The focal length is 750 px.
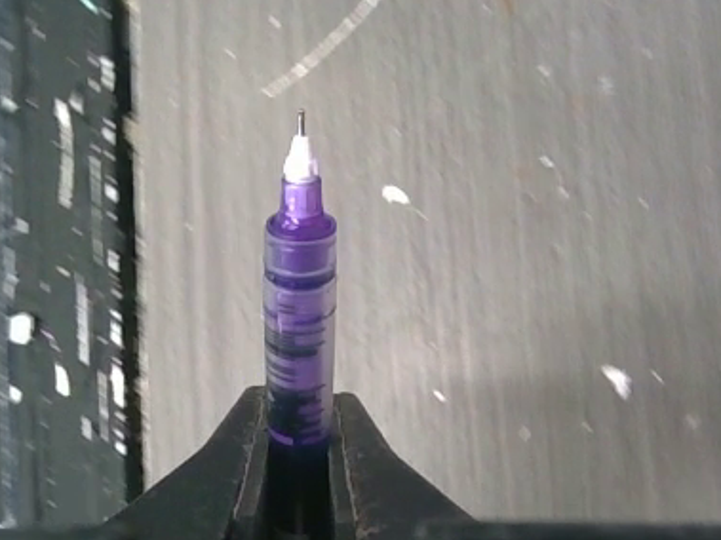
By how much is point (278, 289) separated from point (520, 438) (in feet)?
0.626

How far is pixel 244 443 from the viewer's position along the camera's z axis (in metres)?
0.108

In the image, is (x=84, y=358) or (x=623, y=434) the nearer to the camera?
(x=623, y=434)

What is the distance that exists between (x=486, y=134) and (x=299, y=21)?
0.093 metres

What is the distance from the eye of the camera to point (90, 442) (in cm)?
32.0

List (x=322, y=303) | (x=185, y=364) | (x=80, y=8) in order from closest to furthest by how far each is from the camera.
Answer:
(x=322, y=303), (x=185, y=364), (x=80, y=8)

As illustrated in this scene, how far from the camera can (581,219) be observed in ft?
0.909

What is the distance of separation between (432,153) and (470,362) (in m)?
0.082

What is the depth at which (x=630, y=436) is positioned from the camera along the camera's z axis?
0.264 meters

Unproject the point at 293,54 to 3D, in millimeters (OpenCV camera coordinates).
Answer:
(-28, -89, 315)

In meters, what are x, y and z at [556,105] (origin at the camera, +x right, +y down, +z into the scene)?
(0.072, -0.060, 0.284)

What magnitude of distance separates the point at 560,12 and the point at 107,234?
0.208 meters

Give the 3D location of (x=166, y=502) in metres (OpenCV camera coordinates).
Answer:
(-0.023, 0.027, 0.085)

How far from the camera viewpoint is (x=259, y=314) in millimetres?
306

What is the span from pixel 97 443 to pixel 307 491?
233 mm

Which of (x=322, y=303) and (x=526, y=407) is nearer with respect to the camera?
(x=322, y=303)

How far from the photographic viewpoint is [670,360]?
26.3 cm

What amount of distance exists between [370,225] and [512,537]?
26.5cm

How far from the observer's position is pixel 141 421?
0.315 metres

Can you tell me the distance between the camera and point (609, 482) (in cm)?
26.3

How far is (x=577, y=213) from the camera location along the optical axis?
27.8 cm

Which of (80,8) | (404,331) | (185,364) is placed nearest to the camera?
(404,331)

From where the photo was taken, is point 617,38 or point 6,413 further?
point 6,413
